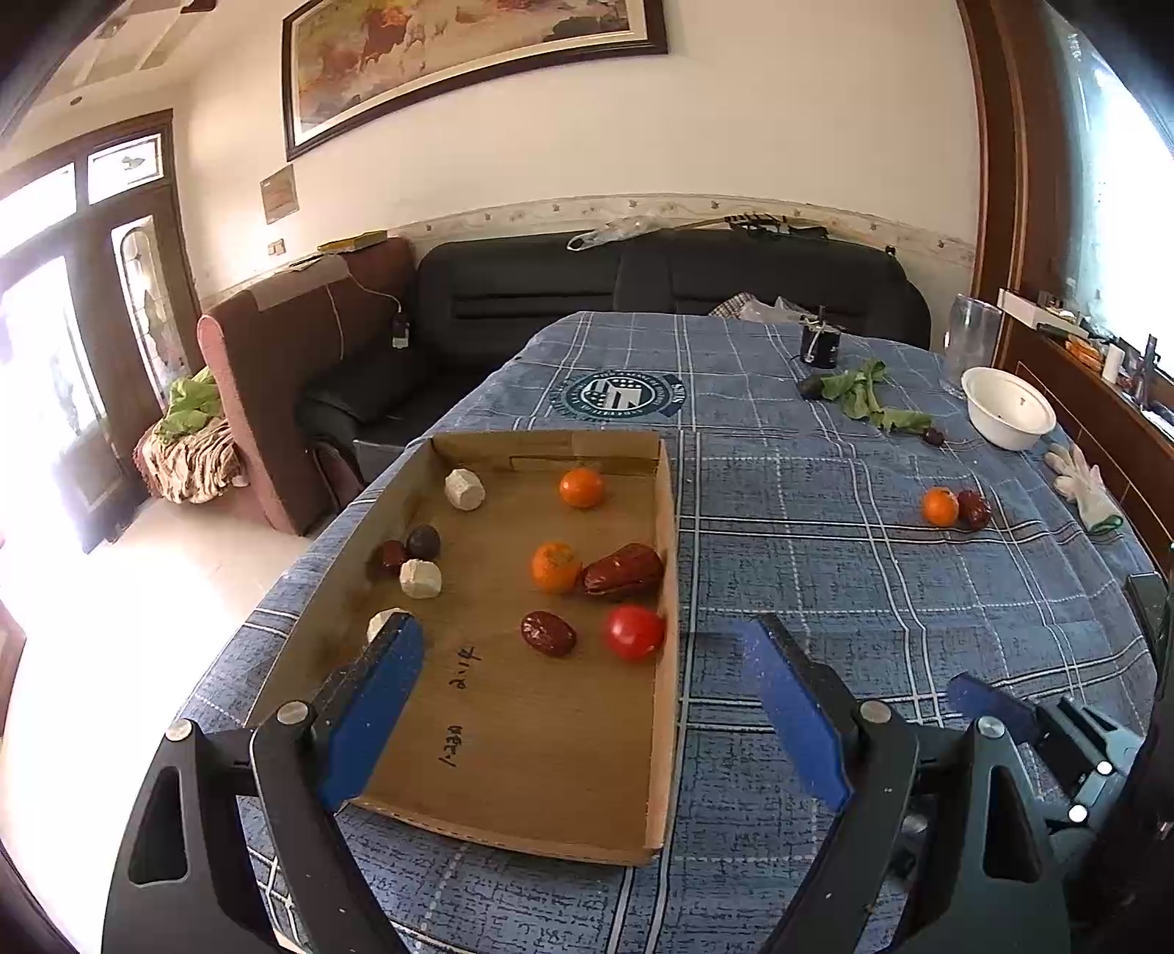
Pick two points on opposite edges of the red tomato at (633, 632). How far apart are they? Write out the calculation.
Real size ≈ 2.9 cm
Endpoints: (621, 657), (646, 608)
Size in the image = sqrt((646 - 621)^2 + (657 - 608)^2) = 55 px
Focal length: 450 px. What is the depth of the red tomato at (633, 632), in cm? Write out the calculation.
Distance from the camera = focal length * real size / size in the image = 450 * 2.9 / 55 = 23.7 cm
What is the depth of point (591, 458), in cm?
37.4
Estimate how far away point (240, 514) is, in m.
1.54
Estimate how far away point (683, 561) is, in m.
0.30
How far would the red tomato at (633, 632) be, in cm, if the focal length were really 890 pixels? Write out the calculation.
Distance from the camera = focal length * real size / size in the image = 890 * 2.9 / 55 = 46.9 cm
